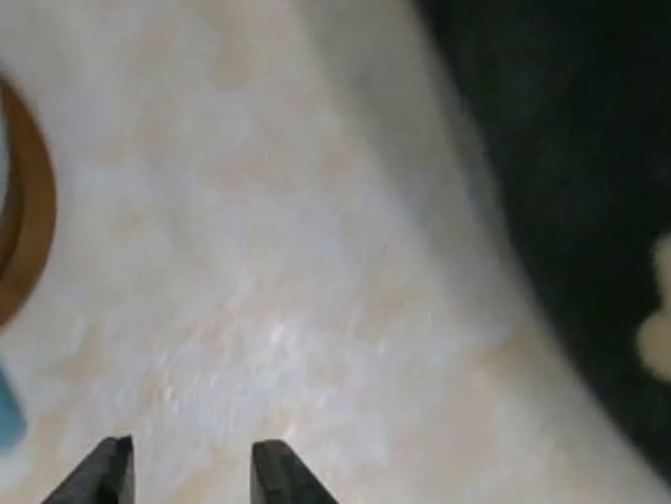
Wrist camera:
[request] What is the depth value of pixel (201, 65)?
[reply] 285 mm
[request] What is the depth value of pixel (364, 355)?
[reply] 295 mm
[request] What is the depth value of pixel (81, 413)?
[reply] 267 mm
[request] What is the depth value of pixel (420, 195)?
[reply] 304 mm
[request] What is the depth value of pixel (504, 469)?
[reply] 308 mm
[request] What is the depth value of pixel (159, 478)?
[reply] 273 mm
